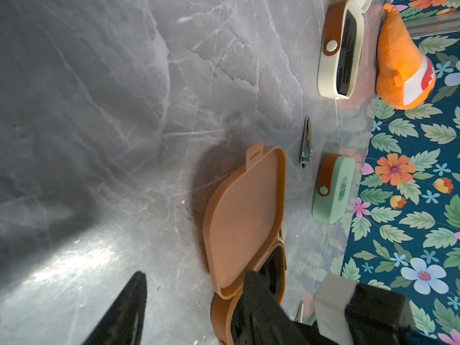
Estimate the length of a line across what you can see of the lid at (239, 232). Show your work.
Physical size: about 12.1 cm
Endpoints: (222, 298), (263, 143)
Size in the image = sqrt((263 - 222)^2 + (298 - 143)^2) = 160 px
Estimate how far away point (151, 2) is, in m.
0.110
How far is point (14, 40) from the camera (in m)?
0.078
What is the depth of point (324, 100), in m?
0.312
